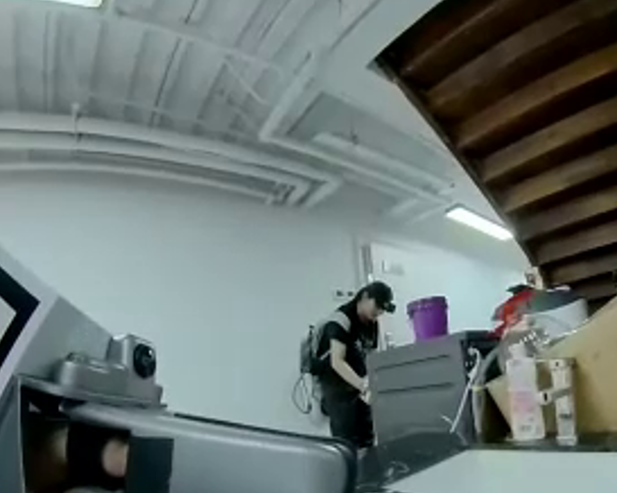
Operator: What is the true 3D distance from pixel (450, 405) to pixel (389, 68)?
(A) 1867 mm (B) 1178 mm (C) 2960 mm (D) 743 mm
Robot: (A) 1867 mm
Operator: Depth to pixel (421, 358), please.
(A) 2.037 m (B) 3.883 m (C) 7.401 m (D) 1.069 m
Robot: (D) 1.069 m
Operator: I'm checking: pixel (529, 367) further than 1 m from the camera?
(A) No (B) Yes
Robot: (A) No
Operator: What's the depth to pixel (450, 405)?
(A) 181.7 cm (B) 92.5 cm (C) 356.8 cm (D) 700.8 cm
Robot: (B) 92.5 cm
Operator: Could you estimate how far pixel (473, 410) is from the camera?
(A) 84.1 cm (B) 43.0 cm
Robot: (A) 84.1 cm
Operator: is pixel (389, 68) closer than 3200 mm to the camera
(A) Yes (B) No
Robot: (A) Yes
